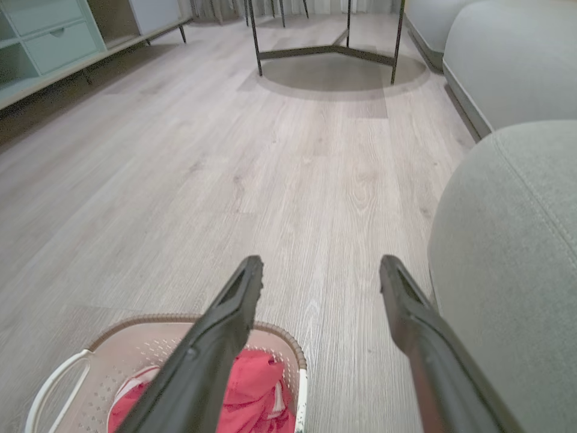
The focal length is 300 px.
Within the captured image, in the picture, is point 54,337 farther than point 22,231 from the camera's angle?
No

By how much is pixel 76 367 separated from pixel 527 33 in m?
1.173

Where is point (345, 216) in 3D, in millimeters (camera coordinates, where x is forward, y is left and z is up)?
(761, -149, -1)

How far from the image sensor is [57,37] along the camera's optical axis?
4.697ft

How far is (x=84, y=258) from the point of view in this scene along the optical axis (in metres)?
0.763

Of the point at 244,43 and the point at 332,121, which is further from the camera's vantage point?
the point at 244,43

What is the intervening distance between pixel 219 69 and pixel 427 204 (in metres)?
1.626

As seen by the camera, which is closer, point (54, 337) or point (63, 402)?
point (63, 402)

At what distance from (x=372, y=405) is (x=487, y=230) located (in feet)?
1.056

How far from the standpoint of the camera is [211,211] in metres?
0.842

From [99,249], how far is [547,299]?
2.893ft

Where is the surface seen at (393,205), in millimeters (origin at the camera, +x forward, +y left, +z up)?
(770, -283, 29)

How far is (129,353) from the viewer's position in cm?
43.9

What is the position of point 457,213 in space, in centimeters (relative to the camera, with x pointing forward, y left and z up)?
(38.0, -22.9, 0.4)

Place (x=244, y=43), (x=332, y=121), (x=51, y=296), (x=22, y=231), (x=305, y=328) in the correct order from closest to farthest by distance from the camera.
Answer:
(x=305, y=328), (x=51, y=296), (x=22, y=231), (x=332, y=121), (x=244, y=43)

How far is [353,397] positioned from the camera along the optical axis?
17.90 inches

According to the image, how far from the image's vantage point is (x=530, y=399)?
220 millimetres

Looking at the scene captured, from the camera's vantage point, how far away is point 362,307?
22.21 inches

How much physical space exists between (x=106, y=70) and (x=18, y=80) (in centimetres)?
82.8

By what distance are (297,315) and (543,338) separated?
0.413 metres

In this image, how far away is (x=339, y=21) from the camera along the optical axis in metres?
2.778

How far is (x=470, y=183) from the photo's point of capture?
1.175 ft

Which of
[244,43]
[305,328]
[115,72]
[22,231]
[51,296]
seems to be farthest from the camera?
[244,43]
